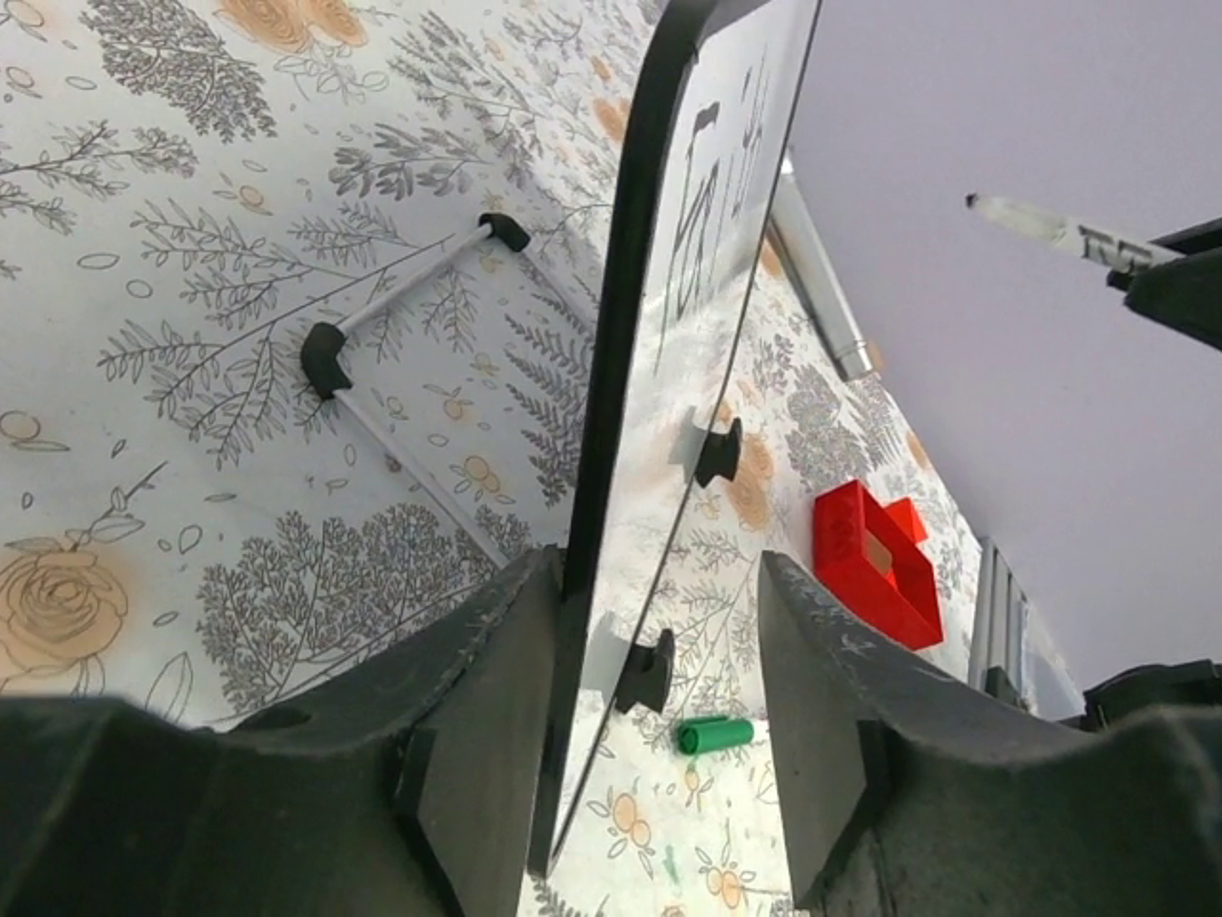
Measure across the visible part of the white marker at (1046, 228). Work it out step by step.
Real size ≈ 6.1 cm
Endpoints: (967, 202), (1158, 265)
Apparent size = √((1158 - 967)² + (265 - 202)²) = 201 px
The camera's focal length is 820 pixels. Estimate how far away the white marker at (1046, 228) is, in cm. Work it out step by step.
Distance from the camera = focal length · real size / apparent size = 820 · 6.1 / 201 = 24.9 cm
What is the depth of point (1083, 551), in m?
0.816
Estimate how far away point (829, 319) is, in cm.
68.3
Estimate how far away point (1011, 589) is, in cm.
82.0
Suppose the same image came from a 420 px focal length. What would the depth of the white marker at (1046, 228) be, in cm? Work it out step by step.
Distance from the camera = focal length · real size / apparent size = 420 · 6.1 / 201 = 12.7 cm
